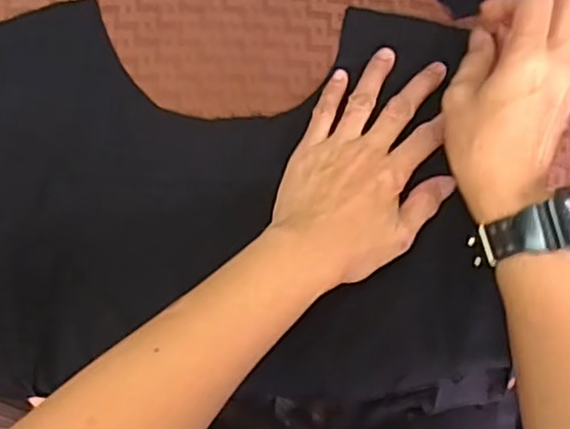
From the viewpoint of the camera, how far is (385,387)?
1.485ft

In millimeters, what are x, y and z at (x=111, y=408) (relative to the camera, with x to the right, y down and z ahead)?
(-82, 91, 298)

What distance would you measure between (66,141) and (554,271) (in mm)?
315

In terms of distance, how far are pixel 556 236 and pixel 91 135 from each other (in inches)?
11.82

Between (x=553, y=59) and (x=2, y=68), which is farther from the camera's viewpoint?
(x=2, y=68)

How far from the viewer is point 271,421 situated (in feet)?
1.757

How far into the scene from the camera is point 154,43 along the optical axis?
0.470 m

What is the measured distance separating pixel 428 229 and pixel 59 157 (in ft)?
0.825

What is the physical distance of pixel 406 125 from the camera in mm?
462

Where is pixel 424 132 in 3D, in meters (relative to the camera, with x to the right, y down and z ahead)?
(0.096, -0.056, 0.461)

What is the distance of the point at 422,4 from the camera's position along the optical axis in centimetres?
50.3

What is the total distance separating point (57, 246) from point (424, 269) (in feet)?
0.800

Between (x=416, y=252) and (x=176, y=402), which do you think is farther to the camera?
(x=416, y=252)

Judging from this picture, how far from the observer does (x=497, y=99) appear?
15.67 inches

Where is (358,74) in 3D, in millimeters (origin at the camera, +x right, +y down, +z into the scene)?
(52, -99, 475)

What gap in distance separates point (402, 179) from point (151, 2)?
0.222 metres

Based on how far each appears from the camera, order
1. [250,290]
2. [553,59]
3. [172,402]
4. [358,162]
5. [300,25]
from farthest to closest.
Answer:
[300,25] → [358,162] → [553,59] → [250,290] → [172,402]

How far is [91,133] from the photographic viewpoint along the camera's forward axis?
44.5 centimetres

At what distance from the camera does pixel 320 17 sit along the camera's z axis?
0.493 m

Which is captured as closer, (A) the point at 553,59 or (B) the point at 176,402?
(B) the point at 176,402

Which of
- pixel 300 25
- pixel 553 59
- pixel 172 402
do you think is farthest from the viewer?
pixel 300 25

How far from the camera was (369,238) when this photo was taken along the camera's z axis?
1.372 ft

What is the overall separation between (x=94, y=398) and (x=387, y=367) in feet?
0.725
